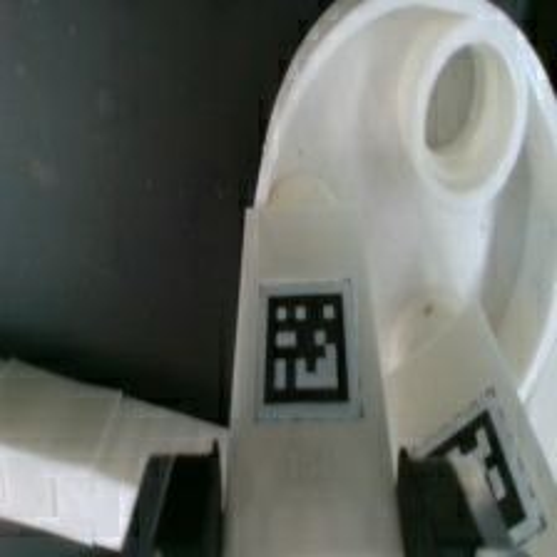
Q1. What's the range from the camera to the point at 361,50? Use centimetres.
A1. about 13.8 cm

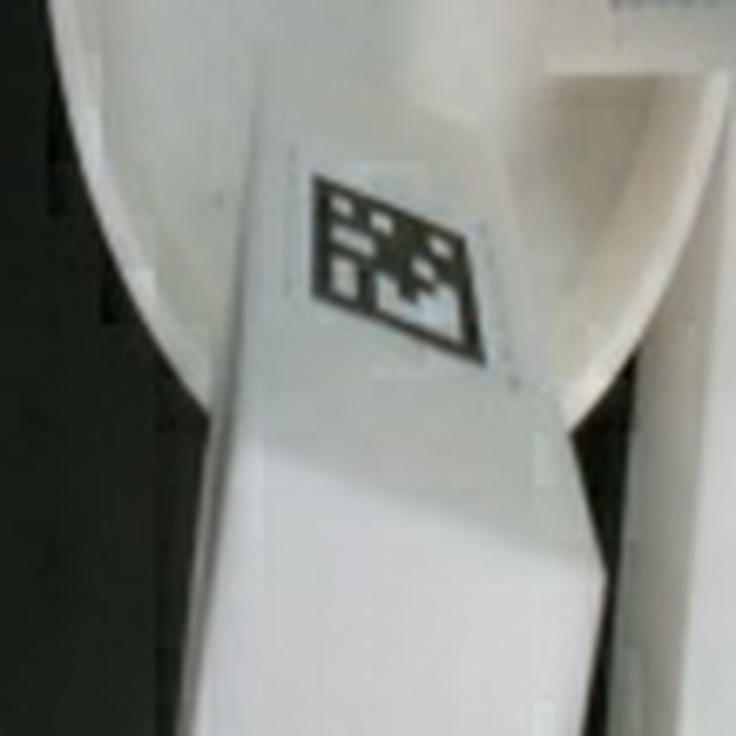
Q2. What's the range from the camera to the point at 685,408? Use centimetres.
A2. about 17.5 cm

